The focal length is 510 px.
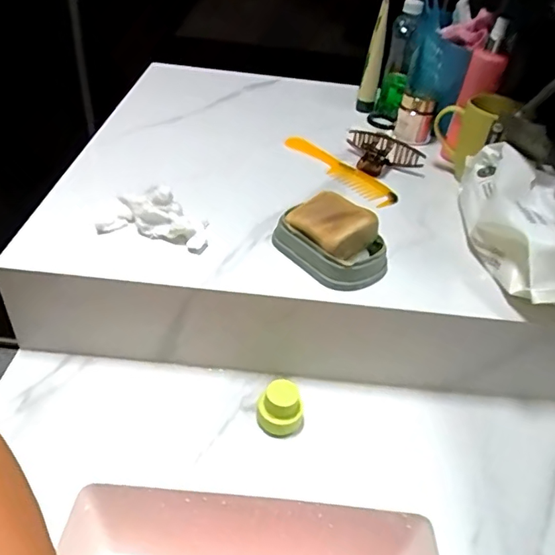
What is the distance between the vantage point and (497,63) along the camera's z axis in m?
0.71

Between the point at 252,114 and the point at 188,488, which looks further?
the point at 252,114

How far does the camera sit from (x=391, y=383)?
587 millimetres

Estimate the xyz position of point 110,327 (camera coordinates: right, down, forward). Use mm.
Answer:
(-174, 52, 533)

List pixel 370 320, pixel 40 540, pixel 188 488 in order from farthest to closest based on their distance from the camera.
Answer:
pixel 370 320
pixel 188 488
pixel 40 540

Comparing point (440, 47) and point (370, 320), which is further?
point (440, 47)

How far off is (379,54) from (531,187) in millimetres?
363

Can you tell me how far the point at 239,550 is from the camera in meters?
0.50

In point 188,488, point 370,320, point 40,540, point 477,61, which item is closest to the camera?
point 40,540

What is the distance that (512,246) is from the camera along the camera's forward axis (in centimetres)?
53.9

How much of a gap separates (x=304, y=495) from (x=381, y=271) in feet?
0.79

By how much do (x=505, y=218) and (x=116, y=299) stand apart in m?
0.41

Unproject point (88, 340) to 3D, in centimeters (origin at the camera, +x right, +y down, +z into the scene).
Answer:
(-20.3, 6.7, 54.9)

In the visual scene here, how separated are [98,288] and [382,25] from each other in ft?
1.98

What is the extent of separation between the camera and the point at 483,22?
0.72 m

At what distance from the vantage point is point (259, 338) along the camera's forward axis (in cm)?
51.5

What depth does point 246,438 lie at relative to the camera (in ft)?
1.74

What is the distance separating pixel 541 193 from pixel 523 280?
0.13 metres

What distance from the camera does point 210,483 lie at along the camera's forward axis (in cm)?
47.3

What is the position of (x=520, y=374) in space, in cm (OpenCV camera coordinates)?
(27.5, 11.0, 57.7)

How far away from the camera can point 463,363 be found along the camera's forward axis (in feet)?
1.84

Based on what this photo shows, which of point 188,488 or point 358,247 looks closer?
point 188,488

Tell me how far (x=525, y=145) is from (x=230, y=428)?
482mm
